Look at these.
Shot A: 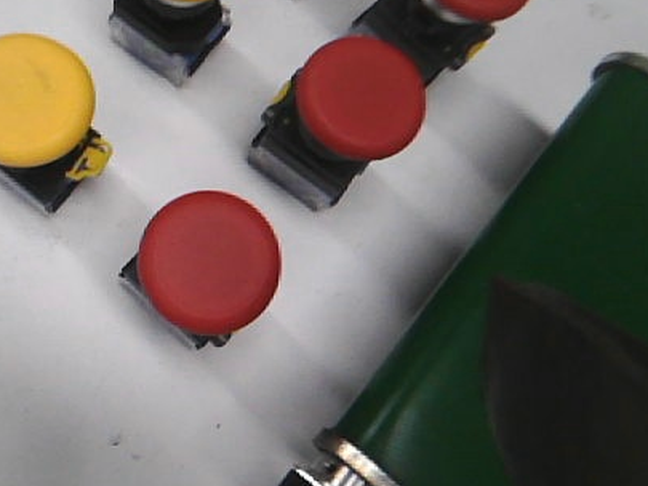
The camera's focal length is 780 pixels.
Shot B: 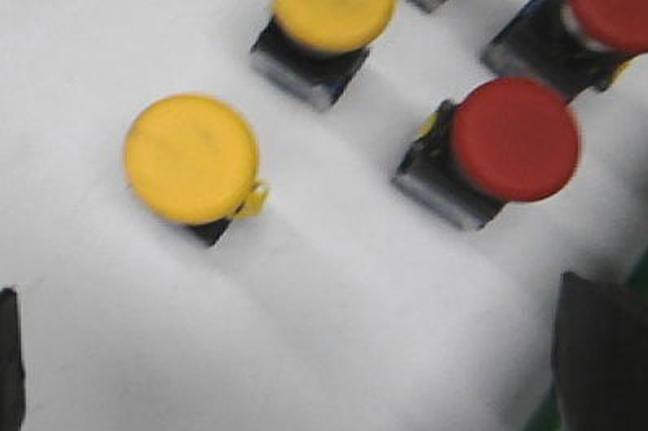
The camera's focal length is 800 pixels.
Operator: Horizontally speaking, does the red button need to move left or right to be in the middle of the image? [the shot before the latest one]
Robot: right
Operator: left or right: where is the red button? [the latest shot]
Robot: right
